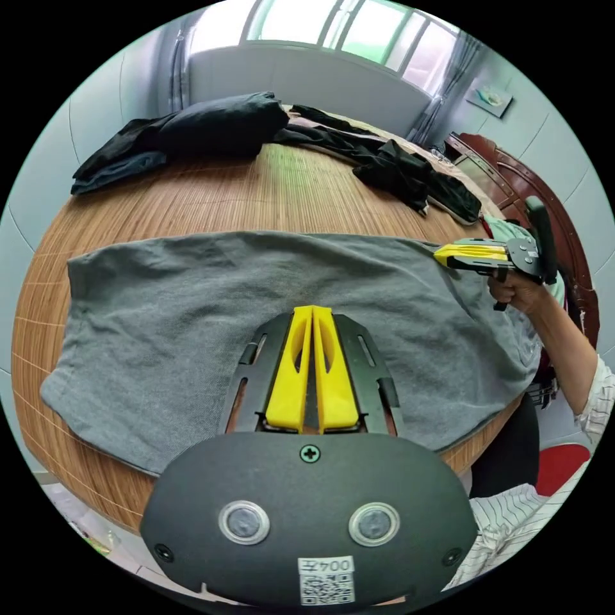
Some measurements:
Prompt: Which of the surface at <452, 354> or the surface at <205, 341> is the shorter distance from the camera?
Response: surface at <205, 341>

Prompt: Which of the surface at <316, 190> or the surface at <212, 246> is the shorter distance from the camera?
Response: surface at <212, 246>

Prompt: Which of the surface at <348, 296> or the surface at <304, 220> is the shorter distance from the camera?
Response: surface at <348, 296>

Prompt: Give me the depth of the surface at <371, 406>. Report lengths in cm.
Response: 6.5

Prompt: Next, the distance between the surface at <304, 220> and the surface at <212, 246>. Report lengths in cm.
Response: 14.1

